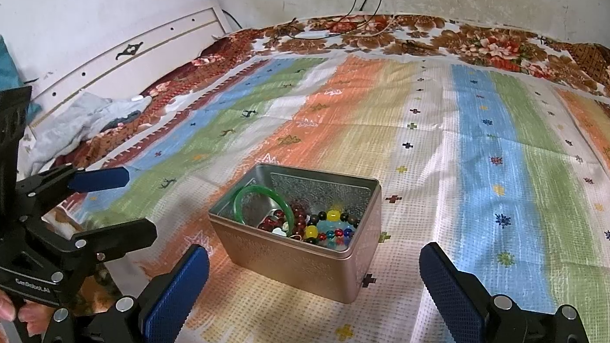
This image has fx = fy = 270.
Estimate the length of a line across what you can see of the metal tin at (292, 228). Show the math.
Actual size ≈ 11.4 cm
Edges: (276, 279), (311, 170)
Size in the image = sqrt((311 - 276)^2 + (279 - 170)^2) = 114 px
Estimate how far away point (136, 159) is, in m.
0.483
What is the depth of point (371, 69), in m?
0.675
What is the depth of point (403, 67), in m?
0.673
